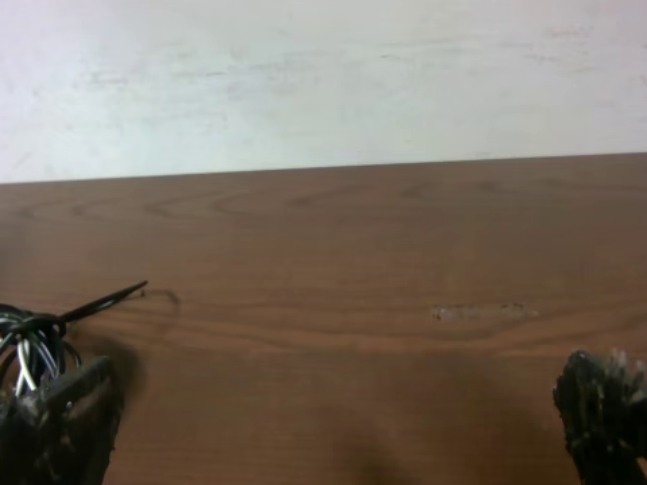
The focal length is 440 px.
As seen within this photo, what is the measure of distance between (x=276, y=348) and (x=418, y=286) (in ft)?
0.43

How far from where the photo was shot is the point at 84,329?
15.19 inches

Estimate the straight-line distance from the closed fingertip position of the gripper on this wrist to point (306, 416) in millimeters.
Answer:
204

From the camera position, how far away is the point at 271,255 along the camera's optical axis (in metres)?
0.45

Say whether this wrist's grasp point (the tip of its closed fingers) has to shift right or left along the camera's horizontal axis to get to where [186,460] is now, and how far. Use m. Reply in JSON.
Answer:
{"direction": "left", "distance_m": 0.085}

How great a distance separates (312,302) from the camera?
37.9 centimetres

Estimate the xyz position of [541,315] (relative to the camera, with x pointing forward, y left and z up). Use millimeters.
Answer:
(331, -167, -56)

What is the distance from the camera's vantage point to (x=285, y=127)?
22.68 inches

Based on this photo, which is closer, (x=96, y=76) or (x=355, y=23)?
(x=355, y=23)

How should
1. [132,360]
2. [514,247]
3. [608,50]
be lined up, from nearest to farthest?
[132,360] < [514,247] < [608,50]

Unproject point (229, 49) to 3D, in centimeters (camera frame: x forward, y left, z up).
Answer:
(53.4, 11.4, 23.7)

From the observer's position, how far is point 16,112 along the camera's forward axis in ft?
2.07

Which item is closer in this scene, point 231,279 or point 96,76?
point 231,279

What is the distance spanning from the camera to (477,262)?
1.304ft

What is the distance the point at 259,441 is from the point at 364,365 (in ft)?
0.29

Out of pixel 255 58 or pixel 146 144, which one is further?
pixel 146 144

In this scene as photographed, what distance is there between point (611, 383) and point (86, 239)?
56.5cm

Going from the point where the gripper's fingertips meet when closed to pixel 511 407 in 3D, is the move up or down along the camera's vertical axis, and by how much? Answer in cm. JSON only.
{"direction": "down", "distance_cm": 6.9}

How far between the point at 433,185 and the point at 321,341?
0.28 metres

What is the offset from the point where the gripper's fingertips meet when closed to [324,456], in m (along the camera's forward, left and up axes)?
(0.164, 0.001, -0.093)

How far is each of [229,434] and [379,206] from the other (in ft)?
1.00

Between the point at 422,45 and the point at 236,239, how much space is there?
0.31 metres

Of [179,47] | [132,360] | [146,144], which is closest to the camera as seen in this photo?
[132,360]

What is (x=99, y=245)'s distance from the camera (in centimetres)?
51.0

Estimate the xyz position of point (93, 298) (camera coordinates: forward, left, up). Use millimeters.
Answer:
(423, 221, -54)

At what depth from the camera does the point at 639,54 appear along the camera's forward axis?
0.48 meters

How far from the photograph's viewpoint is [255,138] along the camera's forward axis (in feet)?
1.94
